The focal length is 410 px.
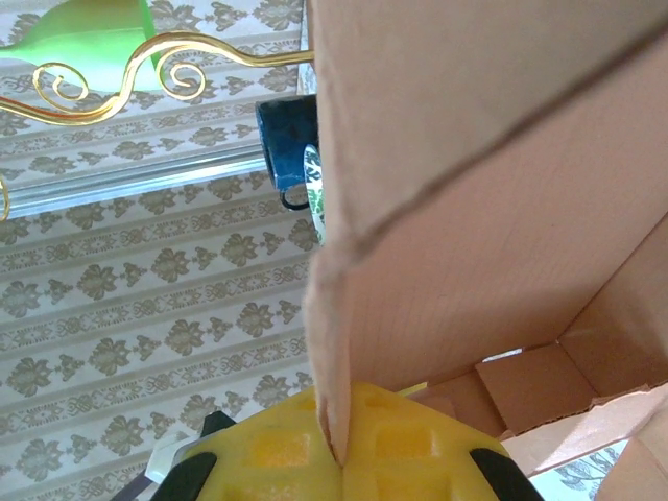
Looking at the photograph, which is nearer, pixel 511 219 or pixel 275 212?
pixel 511 219

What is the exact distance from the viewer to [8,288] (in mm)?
741

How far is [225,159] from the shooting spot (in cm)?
81.4

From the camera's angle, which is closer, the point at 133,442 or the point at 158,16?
the point at 158,16

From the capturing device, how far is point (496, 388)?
0.440ft

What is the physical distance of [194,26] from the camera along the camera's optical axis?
1.617ft

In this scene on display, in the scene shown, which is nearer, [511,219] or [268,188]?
[511,219]

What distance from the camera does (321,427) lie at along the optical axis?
0.227ft

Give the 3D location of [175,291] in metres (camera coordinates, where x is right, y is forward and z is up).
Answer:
(-0.310, 0.781, -0.080)

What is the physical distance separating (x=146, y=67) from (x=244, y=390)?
58.5 cm

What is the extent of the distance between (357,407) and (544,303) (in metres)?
0.08

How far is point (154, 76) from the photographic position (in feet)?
1.23

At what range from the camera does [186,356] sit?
2.493ft

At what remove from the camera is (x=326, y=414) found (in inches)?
2.83

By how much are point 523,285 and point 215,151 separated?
2.540 feet

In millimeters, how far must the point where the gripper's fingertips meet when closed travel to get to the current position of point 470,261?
46

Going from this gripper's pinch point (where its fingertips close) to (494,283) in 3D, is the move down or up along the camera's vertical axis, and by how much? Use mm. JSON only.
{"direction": "up", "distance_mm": 27}

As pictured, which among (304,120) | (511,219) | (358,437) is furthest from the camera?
(304,120)

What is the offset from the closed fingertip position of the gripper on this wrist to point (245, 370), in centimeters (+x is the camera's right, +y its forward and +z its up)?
(-17.4, 67.6, -19.1)

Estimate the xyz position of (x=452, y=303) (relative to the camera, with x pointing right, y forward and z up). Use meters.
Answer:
(0.031, 0.108, -0.014)

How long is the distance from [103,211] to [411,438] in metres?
0.87

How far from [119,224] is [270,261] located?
0.991ft

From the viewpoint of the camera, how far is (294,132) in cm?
38.1

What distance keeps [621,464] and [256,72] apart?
617 millimetres

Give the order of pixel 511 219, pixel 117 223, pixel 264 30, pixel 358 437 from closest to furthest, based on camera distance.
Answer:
pixel 358 437, pixel 511 219, pixel 264 30, pixel 117 223

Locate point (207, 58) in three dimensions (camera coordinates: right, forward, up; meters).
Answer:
(-0.178, 0.553, 0.261)

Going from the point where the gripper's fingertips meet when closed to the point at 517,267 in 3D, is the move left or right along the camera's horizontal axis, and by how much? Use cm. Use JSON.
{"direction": "right", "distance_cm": 4.7}
